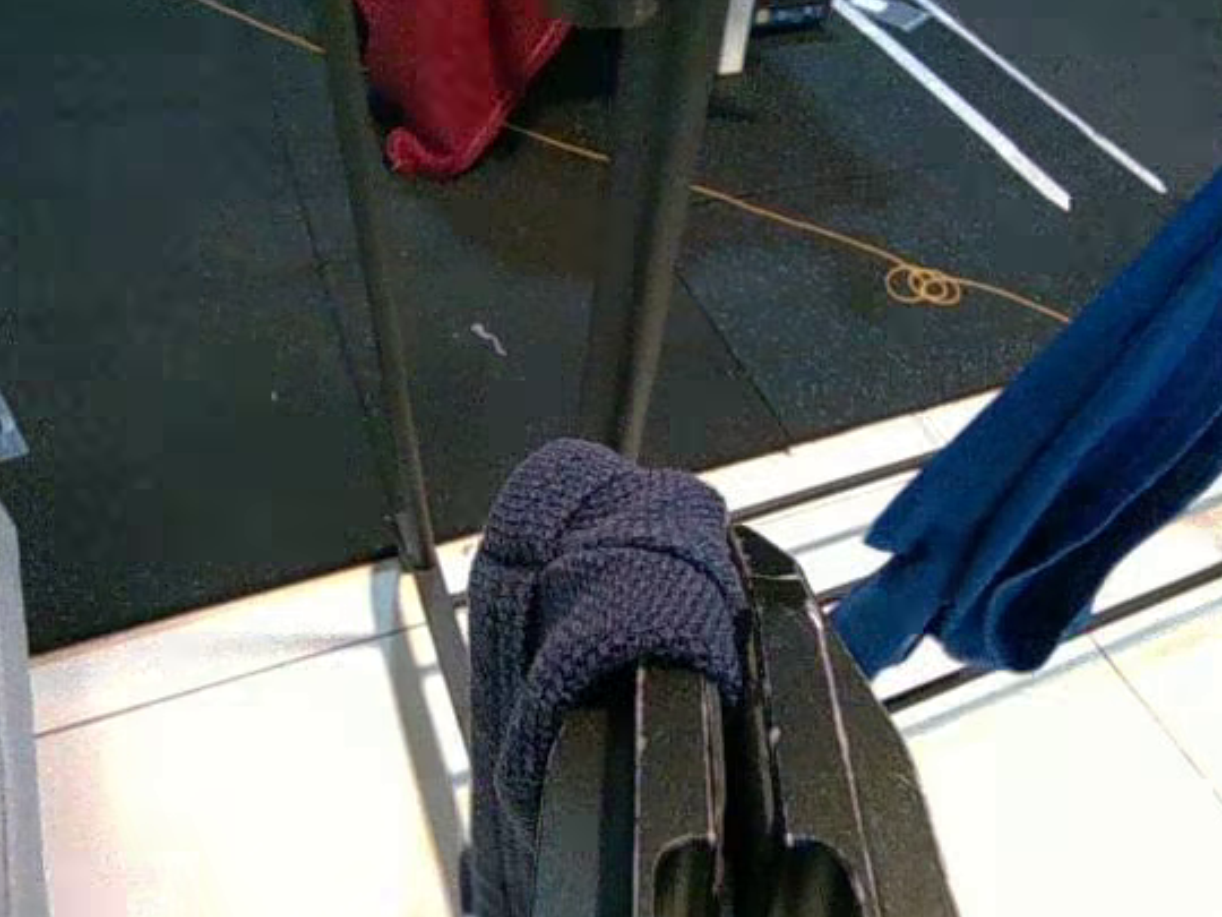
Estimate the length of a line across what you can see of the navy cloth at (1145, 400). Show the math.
True size ≈ 10.7 cm
Edges: (1069, 327), (1218, 469)
Size in pixels = √((1218 − 1069)² + (469 − 327)²) = 206 px
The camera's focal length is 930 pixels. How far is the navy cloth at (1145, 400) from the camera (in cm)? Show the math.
Distance = focal length × true size ÷ size in pixels = 930 × 10.7 ÷ 206 = 48.3 cm
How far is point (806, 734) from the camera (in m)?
0.071
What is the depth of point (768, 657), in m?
0.078
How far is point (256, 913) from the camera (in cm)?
70.6
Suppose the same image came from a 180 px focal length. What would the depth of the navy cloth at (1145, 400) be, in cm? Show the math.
Distance = focal length × true size ÷ size in pixels = 180 × 10.7 ÷ 206 = 9.3 cm
